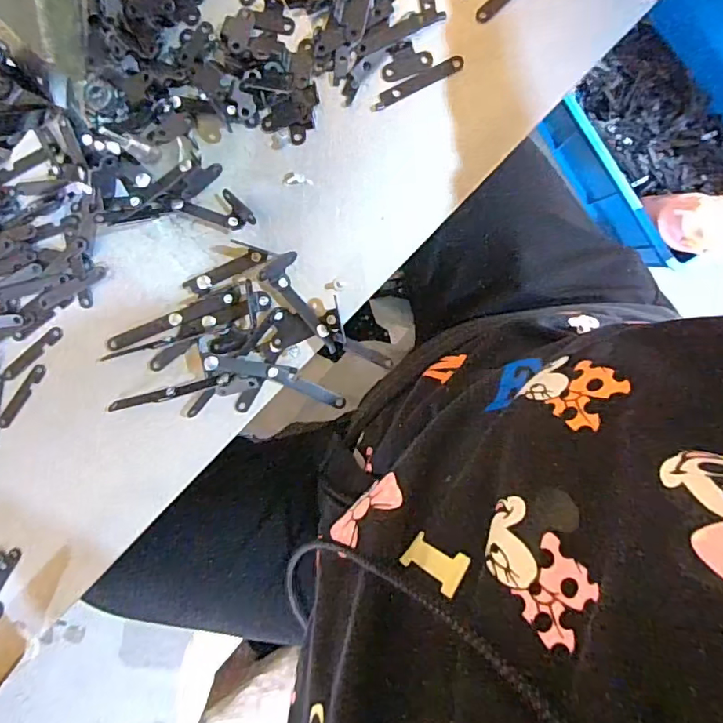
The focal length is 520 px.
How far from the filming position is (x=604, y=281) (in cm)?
46.0

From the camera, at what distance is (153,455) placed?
338 mm

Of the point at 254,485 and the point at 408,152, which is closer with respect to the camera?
the point at 408,152

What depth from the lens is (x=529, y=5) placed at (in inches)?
10.59

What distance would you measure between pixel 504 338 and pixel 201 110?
261mm

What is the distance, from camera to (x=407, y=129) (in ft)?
0.941

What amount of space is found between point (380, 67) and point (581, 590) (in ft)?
0.886

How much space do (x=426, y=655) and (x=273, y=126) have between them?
11.00 inches

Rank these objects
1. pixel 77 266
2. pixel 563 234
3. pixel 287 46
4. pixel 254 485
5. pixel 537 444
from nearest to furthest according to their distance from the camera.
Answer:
pixel 537 444 → pixel 287 46 → pixel 77 266 → pixel 563 234 → pixel 254 485

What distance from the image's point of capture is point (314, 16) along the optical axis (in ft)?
0.913

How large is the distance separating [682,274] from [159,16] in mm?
870

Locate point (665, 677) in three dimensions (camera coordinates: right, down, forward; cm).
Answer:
(8.7, 8.9, 16.7)

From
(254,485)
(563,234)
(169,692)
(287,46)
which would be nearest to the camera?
(287,46)

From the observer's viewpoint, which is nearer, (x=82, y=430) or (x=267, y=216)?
(x=267, y=216)

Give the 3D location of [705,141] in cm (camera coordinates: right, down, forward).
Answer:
(65.8, -42.6, 97.4)

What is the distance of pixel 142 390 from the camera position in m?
0.330

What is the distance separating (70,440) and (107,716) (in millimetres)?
1397

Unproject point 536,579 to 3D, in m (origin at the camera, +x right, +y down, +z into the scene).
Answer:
(0.065, 0.080, 0.212)

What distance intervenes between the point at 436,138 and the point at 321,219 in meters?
0.081

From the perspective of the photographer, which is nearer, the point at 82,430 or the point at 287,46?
the point at 287,46

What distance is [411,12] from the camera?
0.273 m

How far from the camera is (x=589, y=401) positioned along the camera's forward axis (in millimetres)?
242

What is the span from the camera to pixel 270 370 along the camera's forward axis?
1.026 feet
